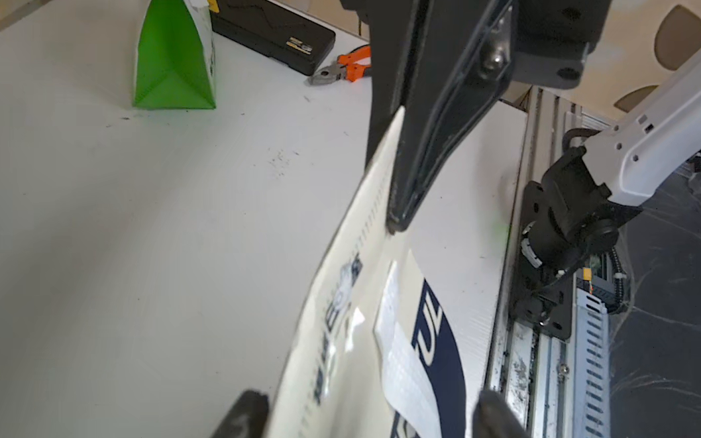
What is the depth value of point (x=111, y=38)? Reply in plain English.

Measured from the camera, point (x=111, y=38) is 59.6 centimeters away.

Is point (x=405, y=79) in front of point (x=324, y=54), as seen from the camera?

yep

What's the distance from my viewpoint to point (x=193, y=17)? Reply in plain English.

The depth at point (x=193, y=17) is 46.8 centimeters.

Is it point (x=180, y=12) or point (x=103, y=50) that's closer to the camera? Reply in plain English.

Between point (x=180, y=12) and point (x=103, y=50), the one closer to the camera is point (x=180, y=12).

